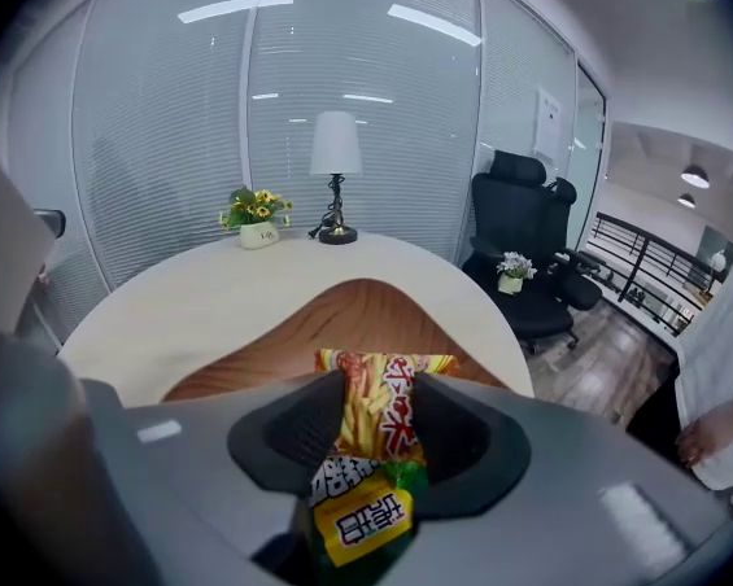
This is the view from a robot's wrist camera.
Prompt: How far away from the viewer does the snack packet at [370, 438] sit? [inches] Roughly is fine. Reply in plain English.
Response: From where the picture was taken, the snack packet at [370, 438] is about 4 inches away.

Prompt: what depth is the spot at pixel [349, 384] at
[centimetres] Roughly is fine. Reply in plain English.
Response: The depth of the spot at pixel [349, 384] is 10 centimetres.

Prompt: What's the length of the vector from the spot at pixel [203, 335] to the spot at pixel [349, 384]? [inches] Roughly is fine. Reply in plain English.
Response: In the real scene, the spot at pixel [203, 335] and the spot at pixel [349, 384] are separated by 12 inches, point to point.

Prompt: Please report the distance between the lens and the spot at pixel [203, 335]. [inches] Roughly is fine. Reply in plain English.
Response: Along the camera's viewing axis, the spot at pixel [203, 335] is 10 inches out.

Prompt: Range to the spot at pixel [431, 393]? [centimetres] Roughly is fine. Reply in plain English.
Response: The spot at pixel [431, 393] lies at roughly 8 centimetres from the camera.

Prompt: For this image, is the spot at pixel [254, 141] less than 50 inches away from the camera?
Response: yes

